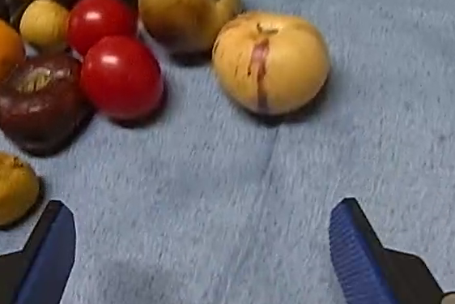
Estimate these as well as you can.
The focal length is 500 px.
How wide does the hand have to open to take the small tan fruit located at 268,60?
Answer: That'd be about 1.5 inches.
